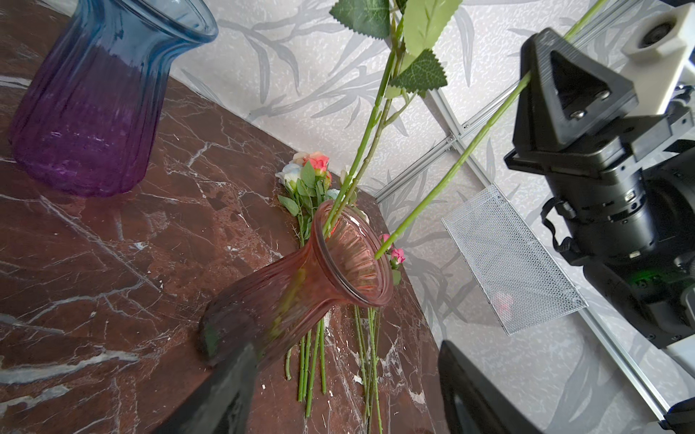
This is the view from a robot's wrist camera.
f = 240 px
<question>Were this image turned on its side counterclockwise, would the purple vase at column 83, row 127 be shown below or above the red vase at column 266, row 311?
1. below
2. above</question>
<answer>1.</answer>
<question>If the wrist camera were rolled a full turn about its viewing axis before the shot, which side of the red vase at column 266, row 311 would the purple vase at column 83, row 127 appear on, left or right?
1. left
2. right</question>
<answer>1.</answer>
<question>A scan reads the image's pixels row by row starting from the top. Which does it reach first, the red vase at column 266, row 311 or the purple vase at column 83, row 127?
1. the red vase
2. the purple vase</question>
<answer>2.</answer>
